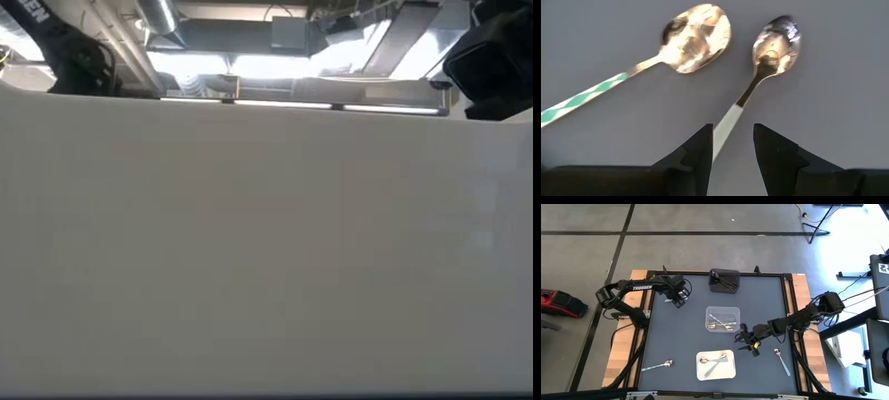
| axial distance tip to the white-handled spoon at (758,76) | 2cm |
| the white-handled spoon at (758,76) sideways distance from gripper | right by 2cm |
